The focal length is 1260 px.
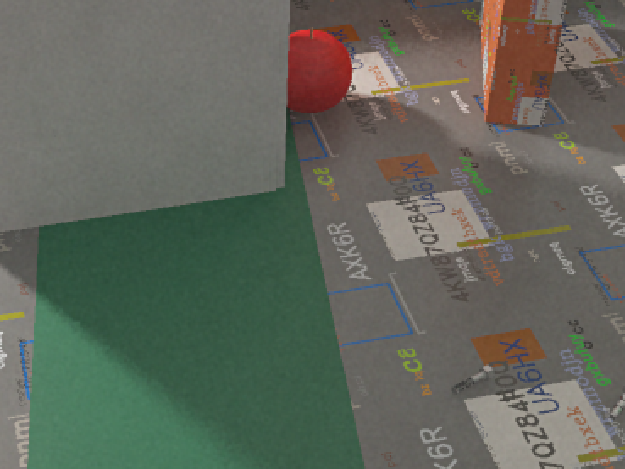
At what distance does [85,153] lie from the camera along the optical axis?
1018 mm

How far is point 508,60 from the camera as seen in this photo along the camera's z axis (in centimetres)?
114.6

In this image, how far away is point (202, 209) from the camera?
107.9 cm

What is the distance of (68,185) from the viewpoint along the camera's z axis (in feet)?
3.394

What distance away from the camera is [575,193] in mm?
1116

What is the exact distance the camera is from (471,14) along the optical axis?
4.403 feet

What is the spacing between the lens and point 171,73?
0.993m

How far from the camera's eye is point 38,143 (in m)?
0.999

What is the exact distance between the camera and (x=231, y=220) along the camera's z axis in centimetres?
106.9
